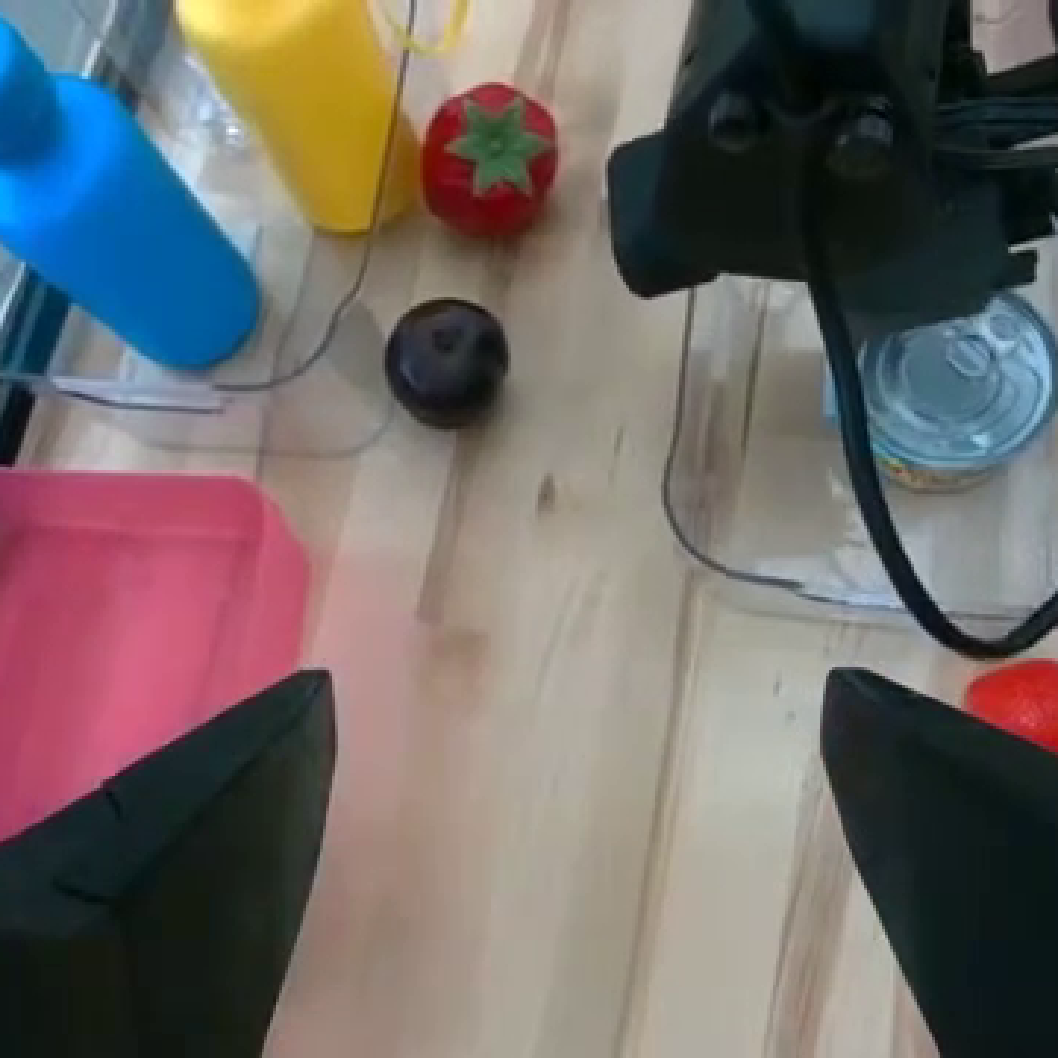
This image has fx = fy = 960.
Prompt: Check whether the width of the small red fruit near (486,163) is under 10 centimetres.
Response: yes

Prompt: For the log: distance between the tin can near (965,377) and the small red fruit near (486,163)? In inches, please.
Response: about 8.8 inches

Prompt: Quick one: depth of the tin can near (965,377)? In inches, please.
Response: about 15.1 inches

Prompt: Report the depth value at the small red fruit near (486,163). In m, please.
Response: about 0.424 metres

